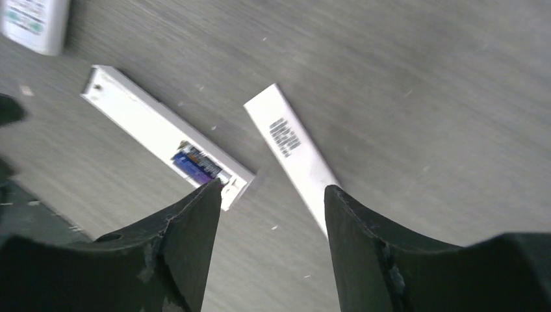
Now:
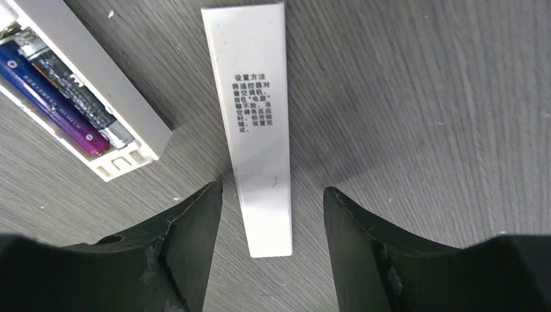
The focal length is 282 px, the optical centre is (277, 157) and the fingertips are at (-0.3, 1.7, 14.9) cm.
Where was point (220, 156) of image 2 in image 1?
[285, 182]
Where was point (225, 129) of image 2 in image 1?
[278, 159]
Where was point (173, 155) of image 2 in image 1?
[260, 193]
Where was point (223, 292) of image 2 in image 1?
out of view
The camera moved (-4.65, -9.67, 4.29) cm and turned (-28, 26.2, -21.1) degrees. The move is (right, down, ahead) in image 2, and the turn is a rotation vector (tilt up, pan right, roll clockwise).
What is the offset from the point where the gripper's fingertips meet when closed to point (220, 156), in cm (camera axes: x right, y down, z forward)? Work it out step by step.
Same point in image 1: (285, 182)
Lens distortion: small
Corrected for the turn = (285, 182) rotated by (28, -26.2, 21.1) degrees = (161, 7)
Disparity in y = 7 - 156 = -149 px
Pixels from centre = 7 - 157 = -150 px
Depth = (focal length * move down - pixels from centre * move ahead) / disparity = (282 * (-9.67) - (-150) * 4.29) / (-149) = (-2726.94 - (-643.5)) / (-149) = -2083.44 / (-149) = 14.0 cm
Right of the camera = (x - centre x) * depth / focal length = (220 - 277) * 14.0 / 282 = -2.8 cm
Down from the camera = (y - centre y) * depth / focal length = (156 - 157) * 14.0 / 282 = 0.0 cm
Offset = (right, down, depth) - fingertips = (-2.8, 0.0, 14.0) - (-0.3, 1.7, 14.9) = (-2.5, -1.7, -0.9) cm
Between the fingers? maybe
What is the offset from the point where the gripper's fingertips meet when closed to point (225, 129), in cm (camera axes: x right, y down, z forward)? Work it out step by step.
Same point in image 1: (278, 159)
Lens distortion: small
Corrected for the turn = (278, 159) rotated by (28, -26.2, 21.1) degrees = (160, -27)
Disparity in y = -27 - 129 = -156 px
Pixels from centre = -27 - 157 = -184 px
Depth = (focal length * move down - pixels from centre * move ahead) / disparity = (282 * (-9.67) - (-184) * 4.29) / (-156) = (-2726.94 - (-789.36)) / (-156) = -1937.58 / (-156) = 12.4 cm
Right of the camera = (x - centre x) * depth / focal length = (225 - 277) * 12.4 / 282 = -2.3 cm
Down from the camera = (y - centre y) * depth / focal length = (129 - 157) * 12.4 / 282 = -1.2 cm
Offset = (right, down, depth) - fingertips = (-2.3, -1.2, 12.4) - (-0.3, 1.7, 14.9) = (-2.0, -2.9, -2.5) cm
Between the fingers? no
